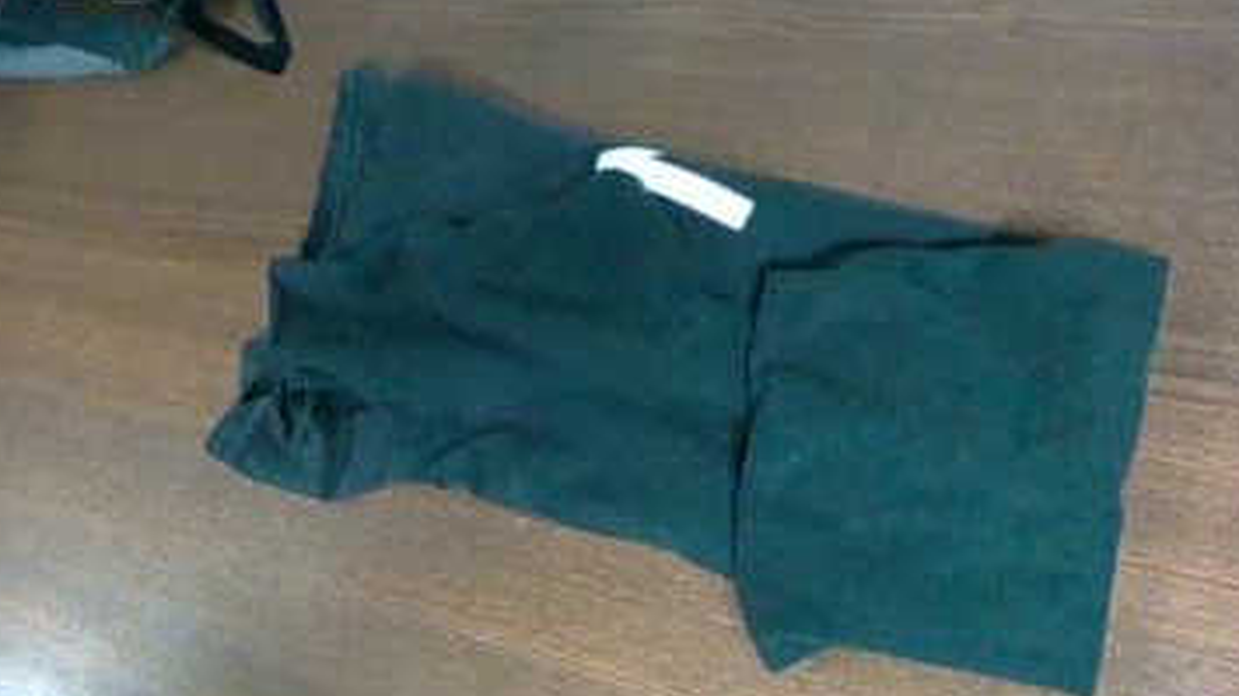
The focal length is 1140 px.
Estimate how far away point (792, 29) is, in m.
0.577
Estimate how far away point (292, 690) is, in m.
0.547
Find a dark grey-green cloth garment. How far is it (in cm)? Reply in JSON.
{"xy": [813, 396], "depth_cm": 46.9}
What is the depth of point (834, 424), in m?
0.461
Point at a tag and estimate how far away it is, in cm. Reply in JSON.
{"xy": [666, 180], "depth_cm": 55.2}
